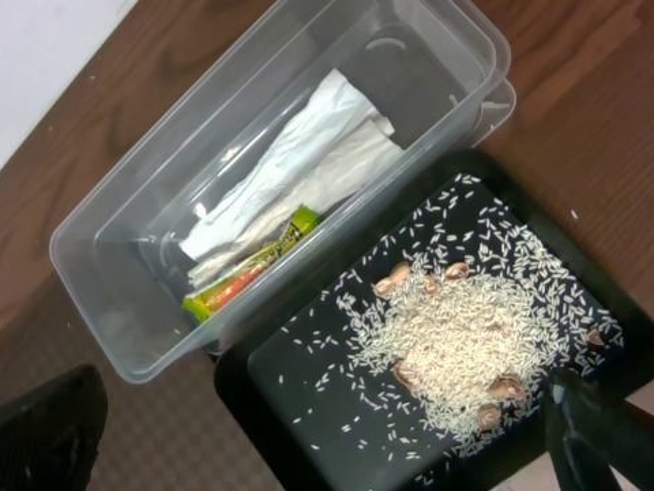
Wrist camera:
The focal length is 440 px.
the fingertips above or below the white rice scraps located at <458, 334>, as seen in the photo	Below.
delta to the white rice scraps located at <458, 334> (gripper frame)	10.4 cm to the right; 12.7 cm down; 20.0 cm forward.
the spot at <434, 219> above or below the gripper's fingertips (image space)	Above.
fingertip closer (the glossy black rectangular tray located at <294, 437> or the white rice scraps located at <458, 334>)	The white rice scraps.
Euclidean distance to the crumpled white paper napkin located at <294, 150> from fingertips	28.7 cm.
